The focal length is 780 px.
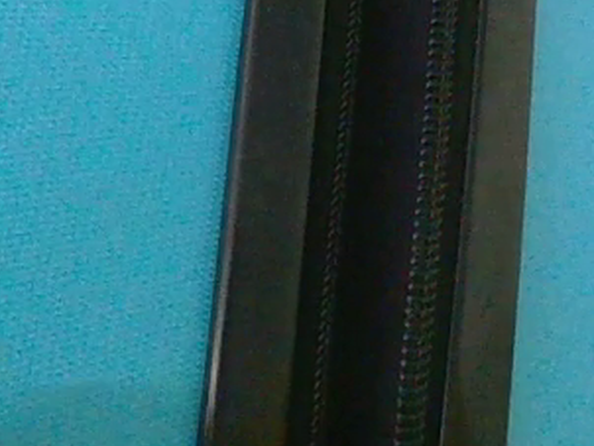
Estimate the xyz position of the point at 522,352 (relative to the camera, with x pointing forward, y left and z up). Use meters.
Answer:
(0.120, -0.034, -0.019)

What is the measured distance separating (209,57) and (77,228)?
0.031m

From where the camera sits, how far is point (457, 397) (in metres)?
0.107

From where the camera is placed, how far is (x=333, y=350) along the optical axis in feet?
0.375

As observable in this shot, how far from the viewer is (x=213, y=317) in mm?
111

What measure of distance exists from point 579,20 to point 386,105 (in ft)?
0.142

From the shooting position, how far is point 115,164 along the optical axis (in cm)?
10.7

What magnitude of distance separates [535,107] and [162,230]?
0.064 m

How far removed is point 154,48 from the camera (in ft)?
0.359

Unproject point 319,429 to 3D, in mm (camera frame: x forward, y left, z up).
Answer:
(113, -3, -29)

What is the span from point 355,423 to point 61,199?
0.051 metres

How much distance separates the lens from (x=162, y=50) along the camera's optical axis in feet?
0.361

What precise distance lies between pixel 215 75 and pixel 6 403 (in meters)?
0.053

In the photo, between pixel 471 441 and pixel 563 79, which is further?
pixel 563 79

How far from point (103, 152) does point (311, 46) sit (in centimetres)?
3.5

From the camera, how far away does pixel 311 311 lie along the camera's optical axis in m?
0.113

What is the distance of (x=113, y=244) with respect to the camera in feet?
0.348

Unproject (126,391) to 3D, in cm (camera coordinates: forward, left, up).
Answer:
(10.6, 2.3, -2.3)

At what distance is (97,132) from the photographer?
10.6 cm

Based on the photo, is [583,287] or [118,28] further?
[583,287]
